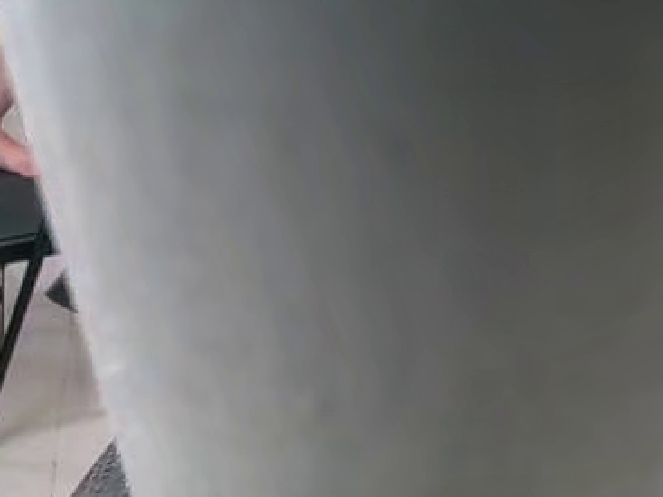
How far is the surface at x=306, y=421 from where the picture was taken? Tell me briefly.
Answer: Looking through the camera, the surface at x=306, y=421 is about 50 millimetres away.
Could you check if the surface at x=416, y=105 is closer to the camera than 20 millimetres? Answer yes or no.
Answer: no
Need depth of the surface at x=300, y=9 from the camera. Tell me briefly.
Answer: From the lens, the surface at x=300, y=9 is about 39 millimetres away.
